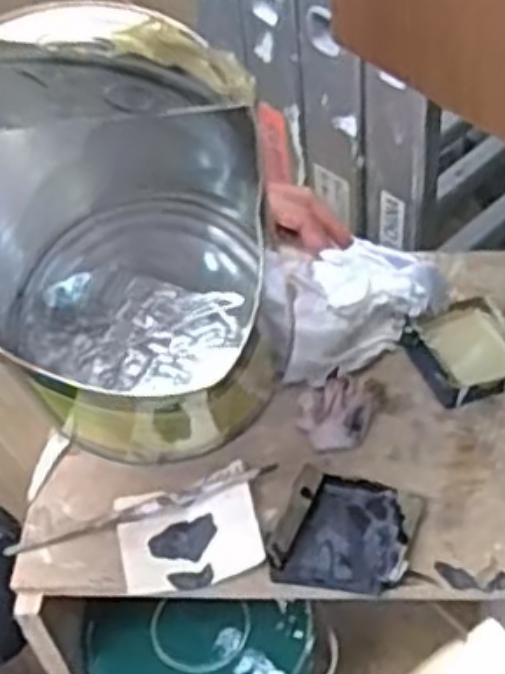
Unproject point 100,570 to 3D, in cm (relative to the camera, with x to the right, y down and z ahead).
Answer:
(-9.9, 15.3, 67.5)

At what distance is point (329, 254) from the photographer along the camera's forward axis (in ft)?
2.568

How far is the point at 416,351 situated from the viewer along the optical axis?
0.743 m

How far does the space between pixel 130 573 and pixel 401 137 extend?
0.388 meters

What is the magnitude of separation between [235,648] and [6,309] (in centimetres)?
30.7

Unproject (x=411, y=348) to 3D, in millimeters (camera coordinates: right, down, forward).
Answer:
(116, 9, 748)

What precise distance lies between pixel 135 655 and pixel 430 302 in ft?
1.120

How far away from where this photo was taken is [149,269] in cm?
63.4

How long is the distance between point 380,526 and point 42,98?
397mm

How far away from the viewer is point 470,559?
649 millimetres

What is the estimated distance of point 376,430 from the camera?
2.369 ft

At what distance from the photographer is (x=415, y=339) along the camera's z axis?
0.744 metres

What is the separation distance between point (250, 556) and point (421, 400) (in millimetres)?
173

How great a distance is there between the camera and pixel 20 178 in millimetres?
544

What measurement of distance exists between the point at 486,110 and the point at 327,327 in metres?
0.270

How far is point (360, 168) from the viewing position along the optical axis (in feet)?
2.788

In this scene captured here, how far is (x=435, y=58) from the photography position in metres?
0.525

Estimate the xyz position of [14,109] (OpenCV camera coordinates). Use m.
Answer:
(-0.080, -0.077, 0.364)
